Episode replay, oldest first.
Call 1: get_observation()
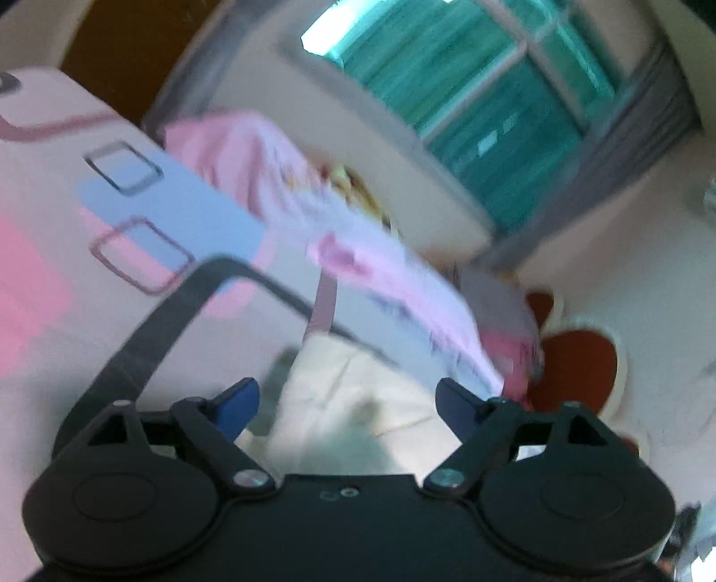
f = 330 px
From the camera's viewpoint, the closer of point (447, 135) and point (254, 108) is point (254, 108).
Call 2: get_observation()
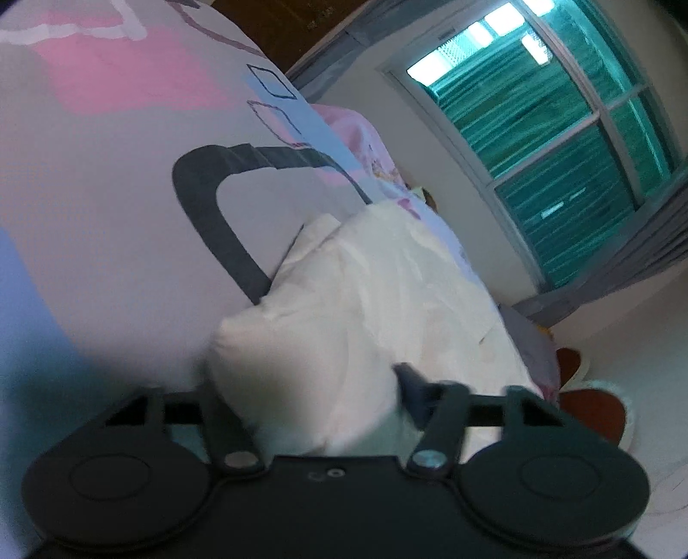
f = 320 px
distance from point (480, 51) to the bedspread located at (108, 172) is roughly 1.9 m
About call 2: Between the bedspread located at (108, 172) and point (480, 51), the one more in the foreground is the bedspread located at (108, 172).
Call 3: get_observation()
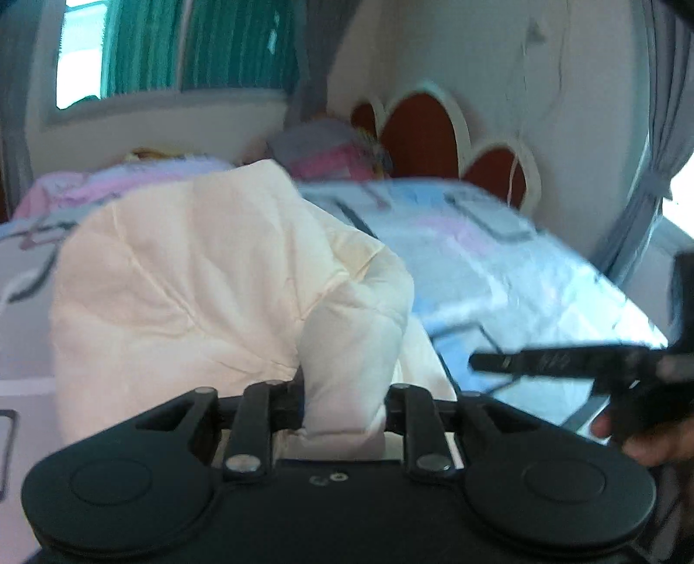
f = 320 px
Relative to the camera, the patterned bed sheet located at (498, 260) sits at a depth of 0.6 m.
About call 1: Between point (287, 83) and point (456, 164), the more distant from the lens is point (456, 164).
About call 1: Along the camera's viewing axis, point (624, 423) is 1.1 m out.
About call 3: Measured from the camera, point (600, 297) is 0.6 m away.
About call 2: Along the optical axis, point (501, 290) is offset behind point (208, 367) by 1.6 m.
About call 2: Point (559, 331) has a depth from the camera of 1.7 m.
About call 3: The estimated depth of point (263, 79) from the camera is 1.6 m.
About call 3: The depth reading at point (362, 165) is 1.5 m.
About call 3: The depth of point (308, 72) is 1.6 m.
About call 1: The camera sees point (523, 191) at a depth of 1.7 m.
